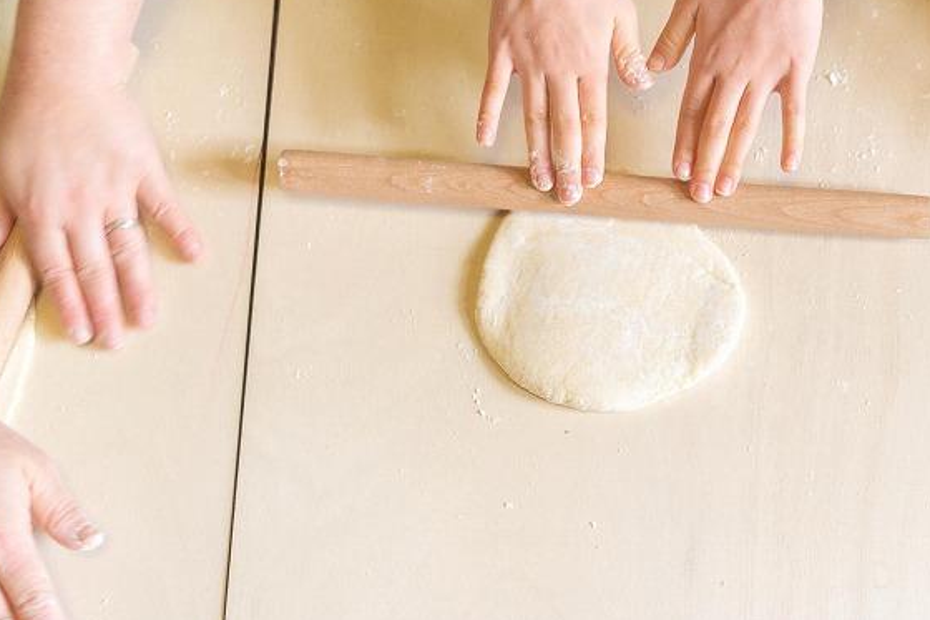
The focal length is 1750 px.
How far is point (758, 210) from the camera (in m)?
1.04
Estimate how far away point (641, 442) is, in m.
1.01
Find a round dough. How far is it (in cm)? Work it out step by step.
Pixel: (606, 310)
Edges: (480, 300), (743, 319)
Apparent size = sqrt((743 - 480)^2 + (319 - 300)^2) = 264 px
Physical size: about 15.5 cm
Distance from the camera = focal length * physical size / apparent size = 1750 * 15.5 / 264 = 102.7 cm
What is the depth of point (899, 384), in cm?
102.0
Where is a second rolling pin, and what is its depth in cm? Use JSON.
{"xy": [606, 195], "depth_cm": 104.7}
